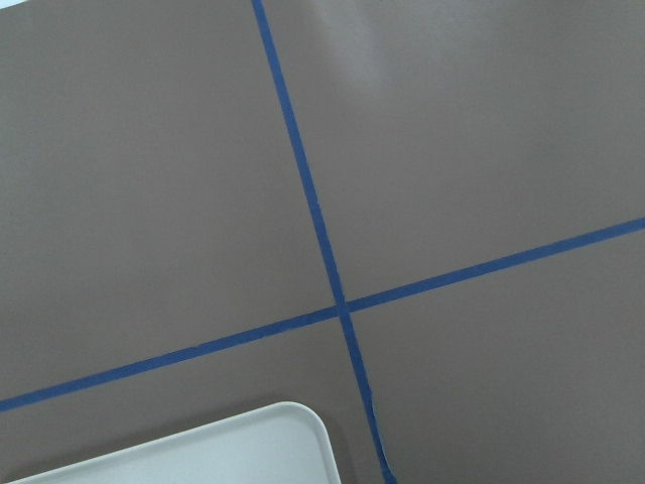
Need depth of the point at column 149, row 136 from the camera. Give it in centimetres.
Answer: 43.9
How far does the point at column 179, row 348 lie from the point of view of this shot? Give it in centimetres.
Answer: 40.9
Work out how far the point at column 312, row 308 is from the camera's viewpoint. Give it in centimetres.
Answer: 41.8
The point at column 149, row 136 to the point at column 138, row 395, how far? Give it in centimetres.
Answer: 23.4
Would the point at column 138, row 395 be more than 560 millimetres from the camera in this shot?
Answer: Nope
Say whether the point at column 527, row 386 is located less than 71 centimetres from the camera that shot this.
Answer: Yep
